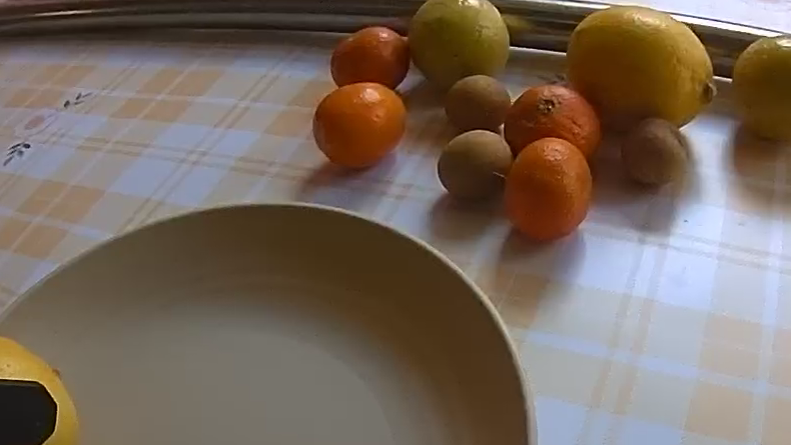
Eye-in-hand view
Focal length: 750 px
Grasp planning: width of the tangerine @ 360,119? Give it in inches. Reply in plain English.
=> Measured across, the tangerine @ 360,119 comes to 1.6 inches.
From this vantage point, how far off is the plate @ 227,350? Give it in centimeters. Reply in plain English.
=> Along the camera's viewing axis, the plate @ 227,350 is 25.0 centimeters out.
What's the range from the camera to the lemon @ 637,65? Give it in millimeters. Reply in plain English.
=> The camera sees the lemon @ 637,65 at a depth of 273 millimeters.
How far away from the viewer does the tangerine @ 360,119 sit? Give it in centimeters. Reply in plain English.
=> The tangerine @ 360,119 lies at roughly 29.6 centimeters from the camera.
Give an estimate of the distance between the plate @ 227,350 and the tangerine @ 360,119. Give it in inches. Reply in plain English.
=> Measured in 3D, the distance from the plate @ 227,350 to the tangerine @ 360,119 is 4.3 inches.
